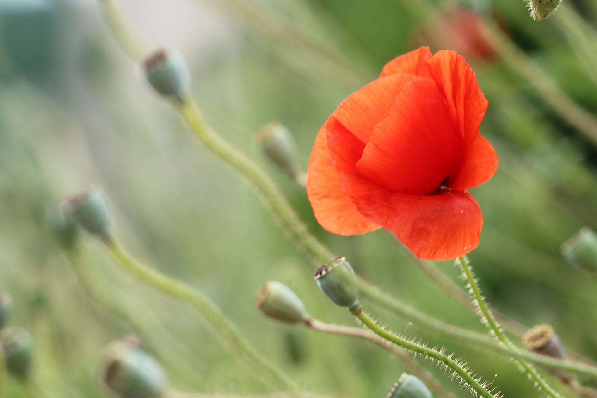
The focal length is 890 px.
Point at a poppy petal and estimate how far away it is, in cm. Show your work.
Position in the image: (414, 143)
Edges: (394, 191), (436, 85)
Size in pixels = sqrt((436 - 394)^2 + (191 - 85)^2) = 114 px
True size: about 3.1 cm
Depth = focal length * true size / size in pixels = 890 * 3.1 / 114 = 24.2 cm
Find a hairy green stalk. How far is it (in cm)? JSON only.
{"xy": [507, 343], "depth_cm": 23.9}
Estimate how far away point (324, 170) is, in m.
0.253
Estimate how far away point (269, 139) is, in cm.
33.9
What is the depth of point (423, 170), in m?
0.246
